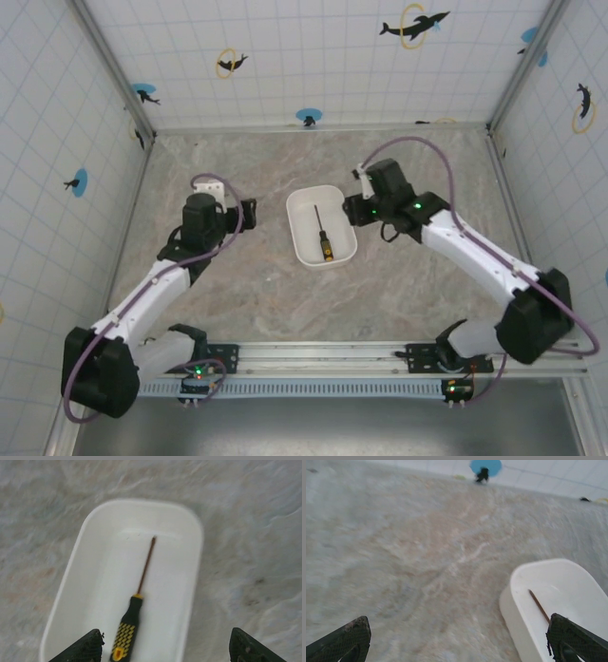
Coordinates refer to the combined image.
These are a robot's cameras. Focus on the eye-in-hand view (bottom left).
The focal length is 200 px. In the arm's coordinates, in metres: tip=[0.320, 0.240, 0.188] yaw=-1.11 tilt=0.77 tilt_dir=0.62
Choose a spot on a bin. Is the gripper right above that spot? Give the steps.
Bin: at (196, 541)
Going straight down, the gripper lands at: (182, 633)
Error right in the picture ≈ 0.019 m
Error up in the picture ≈ 0.104 m
Picture right, in the arm's axes = (cos(yaw), sin(yaw)) = (cos(-1.11), sin(-1.11)) = (0.445, -0.896)
Picture up, in the arm's axes = (-sin(yaw), cos(yaw)) = (0.896, 0.445)
Move = error right × picture right + error up × picture up = 0.019 × (0.445, -0.896) + 0.104 × (0.896, 0.445) = (0.102, 0.029) m
Goal = tip + move = (0.320, 0.240) + (0.102, 0.029) = (0.422, 0.269) m
Length of the move = √(0.102² + 0.029²) = 0.106 m
Lined up (within 0.02 m)? 0.106 ≥ 0.02, so no
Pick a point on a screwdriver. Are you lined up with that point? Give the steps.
Screwdriver: at (130, 620)
Going straight down, the gripper lands at: (182, 633)
Error right in the picture ≈ -0.069 m
Error up in the picture ≈ 0.015 m
Picture right, in the arm's axes = (cos(yaw), sin(yaw)) = (cos(-1.11), sin(-1.11)) = (0.445, -0.896)
Picture up, in the arm's axes = (-sin(yaw), cos(yaw)) = (0.896, 0.445)
Move = error right × picture right + error up × picture up = -0.069 × (0.445, -0.896) + 0.015 × (0.896, 0.445) = (-0.017, 0.068) m
Goal = tip + move = (0.320, 0.240) + (-0.017, 0.068) = (0.303, 0.308) m
Length of the move = √((-0.017)² + 0.068²) = 0.070 m
Lined up (within 0.02 m)? 0.070 ≥ 0.02, so no
